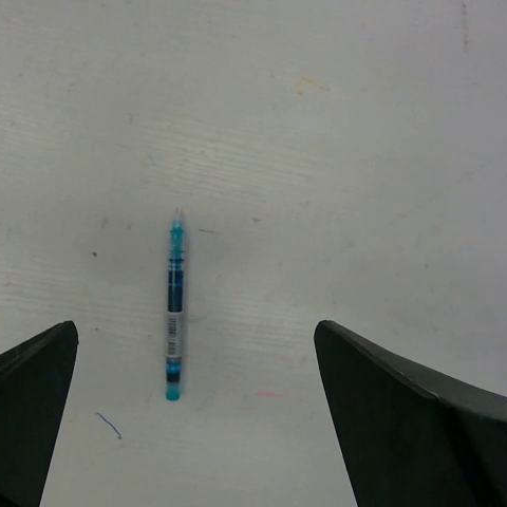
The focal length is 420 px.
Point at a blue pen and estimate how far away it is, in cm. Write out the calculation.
Pixel: (174, 296)
Edges: (173, 399), (177, 209)
Span in the image = sqrt((177 - 173)^2 + (399 - 209)^2) = 190 px
True span: about 12.2 cm
Distance from the camera = focal length * true span / span in the image = 420 * 12.2 / 190 = 27.0 cm
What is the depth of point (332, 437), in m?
0.285
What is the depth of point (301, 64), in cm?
24.9
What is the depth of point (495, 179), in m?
0.265
